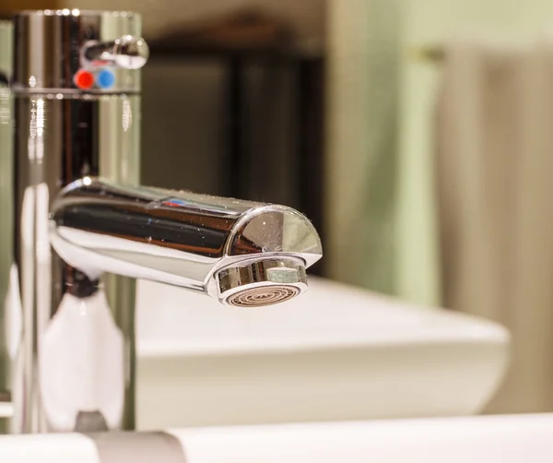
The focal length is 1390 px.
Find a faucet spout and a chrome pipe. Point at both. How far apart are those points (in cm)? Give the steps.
Faucet spout: at (184, 240), depth ~ 43.8 cm
Chrome pipe: at (109, 227), depth ~ 47.1 cm
Offset in the image plane ~ 2.8 cm
Depth offset = 47.1 - 43.8 = 3.3 cm
Total distance = sqrt(offset in the image plane**2 + depth offset**2) = sqrt(2.8**2 + 3.3**2) = 4.3 cm
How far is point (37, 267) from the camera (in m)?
0.508
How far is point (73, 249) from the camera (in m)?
0.493
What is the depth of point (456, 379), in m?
0.656
